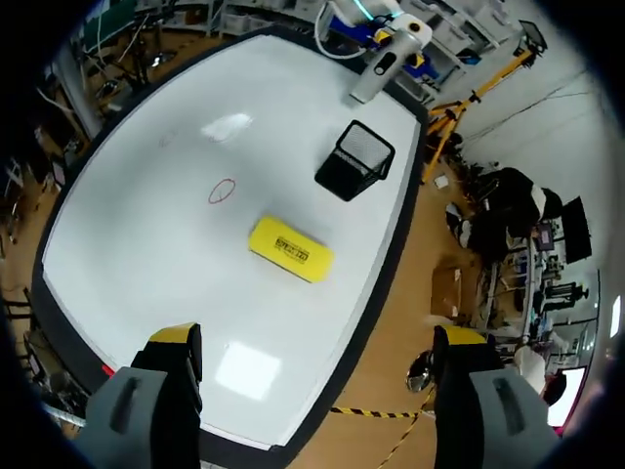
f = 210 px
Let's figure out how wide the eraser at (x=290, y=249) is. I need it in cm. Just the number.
5.1
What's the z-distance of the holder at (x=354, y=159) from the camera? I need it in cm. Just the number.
24.0
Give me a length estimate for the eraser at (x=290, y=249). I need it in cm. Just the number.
11.5
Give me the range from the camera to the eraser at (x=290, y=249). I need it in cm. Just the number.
26.3
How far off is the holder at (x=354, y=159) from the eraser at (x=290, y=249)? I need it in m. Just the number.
0.139
